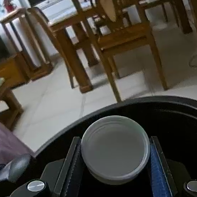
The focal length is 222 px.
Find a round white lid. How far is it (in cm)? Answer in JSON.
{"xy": [115, 151], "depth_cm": 11.5}
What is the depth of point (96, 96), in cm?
214.1
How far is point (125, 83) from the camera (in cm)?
215.9
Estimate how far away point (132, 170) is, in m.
0.11
